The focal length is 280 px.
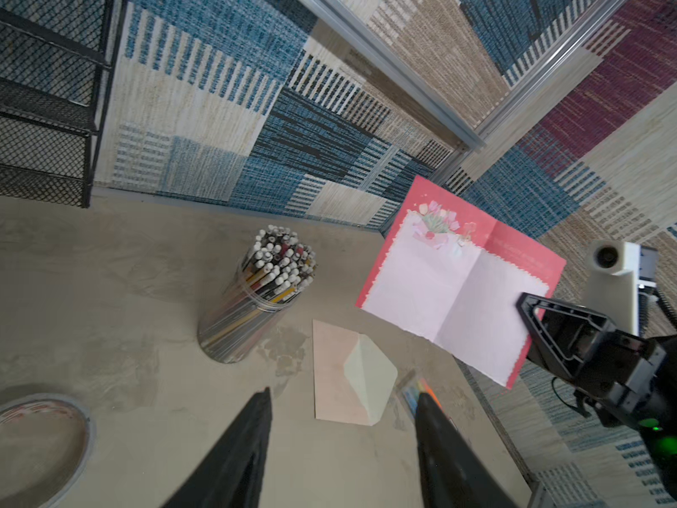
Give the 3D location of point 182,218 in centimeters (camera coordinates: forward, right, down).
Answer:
(49.8, -27.2, -5.9)

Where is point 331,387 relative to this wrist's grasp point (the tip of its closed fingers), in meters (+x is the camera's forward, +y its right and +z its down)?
(0.388, -0.011, 0.160)

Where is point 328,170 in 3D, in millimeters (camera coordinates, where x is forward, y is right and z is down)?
(673, -24, -186)

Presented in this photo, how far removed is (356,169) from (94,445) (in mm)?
632

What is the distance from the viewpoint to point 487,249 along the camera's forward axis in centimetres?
25.7

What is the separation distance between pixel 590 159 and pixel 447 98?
0.343m

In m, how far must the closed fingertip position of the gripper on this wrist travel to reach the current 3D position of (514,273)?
0.233

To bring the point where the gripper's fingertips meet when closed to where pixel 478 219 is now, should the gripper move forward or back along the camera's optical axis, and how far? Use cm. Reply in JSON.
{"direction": "forward", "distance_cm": 15.7}

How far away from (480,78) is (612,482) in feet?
2.809

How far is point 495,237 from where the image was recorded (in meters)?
0.257

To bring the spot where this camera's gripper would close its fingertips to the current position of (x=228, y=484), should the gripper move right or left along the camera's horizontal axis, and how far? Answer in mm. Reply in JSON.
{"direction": "left", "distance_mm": 25}

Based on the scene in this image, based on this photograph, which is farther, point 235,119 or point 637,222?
point 637,222

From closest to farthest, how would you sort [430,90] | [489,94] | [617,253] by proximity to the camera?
[617,253]
[430,90]
[489,94]

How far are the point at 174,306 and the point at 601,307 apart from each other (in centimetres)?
50.7

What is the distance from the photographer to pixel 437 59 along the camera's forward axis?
1.814 feet

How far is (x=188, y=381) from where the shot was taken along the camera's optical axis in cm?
36.2

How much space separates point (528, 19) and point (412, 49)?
0.275 meters

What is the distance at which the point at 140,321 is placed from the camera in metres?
0.367

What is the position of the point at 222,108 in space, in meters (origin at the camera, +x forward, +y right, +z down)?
(0.459, -0.188, -0.222)

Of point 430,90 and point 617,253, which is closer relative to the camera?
point 617,253

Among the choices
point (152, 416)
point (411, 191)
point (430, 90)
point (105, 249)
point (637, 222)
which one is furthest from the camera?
point (637, 222)

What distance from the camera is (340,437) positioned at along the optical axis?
1.447 feet

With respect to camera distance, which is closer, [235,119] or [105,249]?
[105,249]

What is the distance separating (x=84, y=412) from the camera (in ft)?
0.897

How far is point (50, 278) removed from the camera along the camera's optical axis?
1.103 ft

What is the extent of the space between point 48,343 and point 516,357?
0.470 m

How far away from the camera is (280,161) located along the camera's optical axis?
0.590 metres
